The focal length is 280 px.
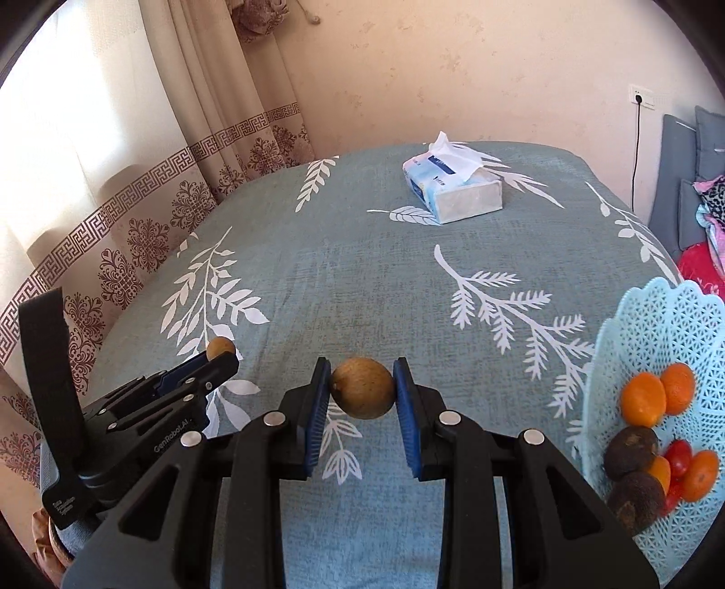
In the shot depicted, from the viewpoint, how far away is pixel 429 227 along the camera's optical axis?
314mm

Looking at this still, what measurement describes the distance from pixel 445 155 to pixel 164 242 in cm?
61.2

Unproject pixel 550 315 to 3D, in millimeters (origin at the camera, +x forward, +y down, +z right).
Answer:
(197, 16, 162)

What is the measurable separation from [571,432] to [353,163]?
0.505 meters

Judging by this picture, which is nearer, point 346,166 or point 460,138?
point 346,166

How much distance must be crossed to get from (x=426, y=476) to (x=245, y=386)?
0.671 ft

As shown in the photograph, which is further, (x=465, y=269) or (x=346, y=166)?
(x=346, y=166)

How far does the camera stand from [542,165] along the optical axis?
0.357m

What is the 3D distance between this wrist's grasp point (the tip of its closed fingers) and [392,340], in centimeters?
9.9

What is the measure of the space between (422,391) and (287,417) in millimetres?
46

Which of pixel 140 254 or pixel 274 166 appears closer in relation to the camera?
pixel 140 254

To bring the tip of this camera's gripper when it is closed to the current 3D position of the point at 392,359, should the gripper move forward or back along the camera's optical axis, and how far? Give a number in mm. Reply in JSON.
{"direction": "forward", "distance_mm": 83}

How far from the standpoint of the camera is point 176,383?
0.552 ft

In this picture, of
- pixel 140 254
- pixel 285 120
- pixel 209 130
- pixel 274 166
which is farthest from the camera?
pixel 285 120

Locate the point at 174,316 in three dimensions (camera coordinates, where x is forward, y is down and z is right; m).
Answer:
(0.323, 0.026, -0.254)

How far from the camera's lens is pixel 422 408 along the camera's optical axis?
0.265ft

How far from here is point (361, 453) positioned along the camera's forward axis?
0.166 meters

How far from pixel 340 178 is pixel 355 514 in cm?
47.1

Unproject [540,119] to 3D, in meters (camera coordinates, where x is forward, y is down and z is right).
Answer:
(0.750, -0.693, 0.709)

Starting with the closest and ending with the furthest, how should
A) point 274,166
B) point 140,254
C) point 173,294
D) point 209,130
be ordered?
point 173,294 → point 140,254 → point 209,130 → point 274,166

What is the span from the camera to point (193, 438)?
2.49 inches

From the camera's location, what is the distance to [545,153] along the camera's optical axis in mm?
363

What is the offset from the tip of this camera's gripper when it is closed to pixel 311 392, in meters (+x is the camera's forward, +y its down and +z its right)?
(-0.037, -0.003, -0.018)

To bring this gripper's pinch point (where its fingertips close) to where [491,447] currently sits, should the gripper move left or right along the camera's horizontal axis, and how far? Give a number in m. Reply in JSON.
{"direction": "right", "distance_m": 0.037}

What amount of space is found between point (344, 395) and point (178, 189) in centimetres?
63.2

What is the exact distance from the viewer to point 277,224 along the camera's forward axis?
1.393ft

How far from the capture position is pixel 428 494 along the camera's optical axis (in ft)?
0.445
